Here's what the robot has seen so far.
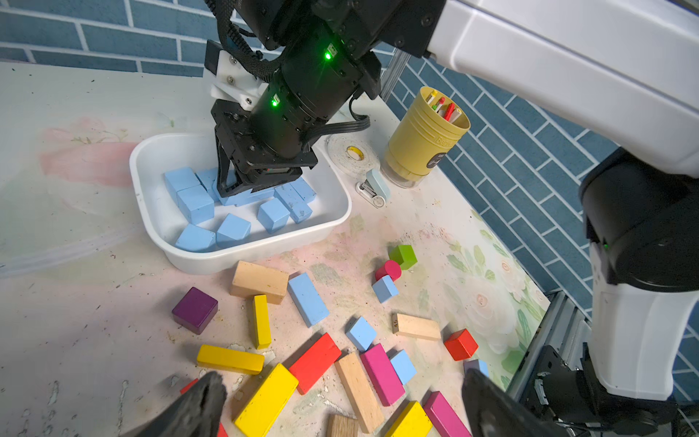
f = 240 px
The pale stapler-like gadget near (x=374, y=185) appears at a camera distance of 44 cm.
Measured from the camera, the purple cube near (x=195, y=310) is 24 cm away.
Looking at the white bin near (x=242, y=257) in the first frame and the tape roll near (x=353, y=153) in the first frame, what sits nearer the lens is the white bin.
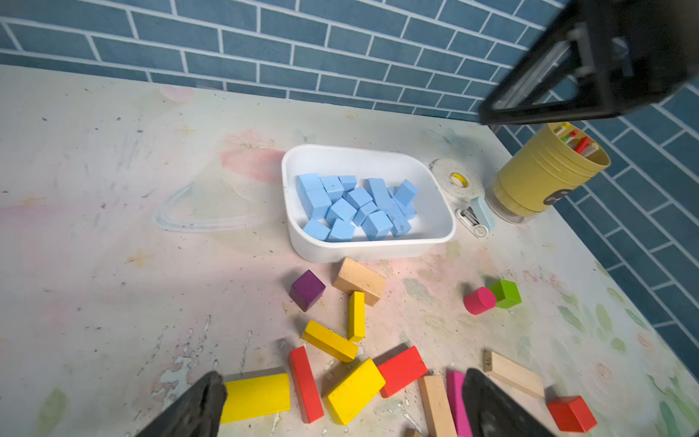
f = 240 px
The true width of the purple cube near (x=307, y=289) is 4 cm.
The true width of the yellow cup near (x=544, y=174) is 11 cm.
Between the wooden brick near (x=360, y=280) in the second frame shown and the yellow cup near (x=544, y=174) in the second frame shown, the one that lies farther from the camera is the yellow cup.
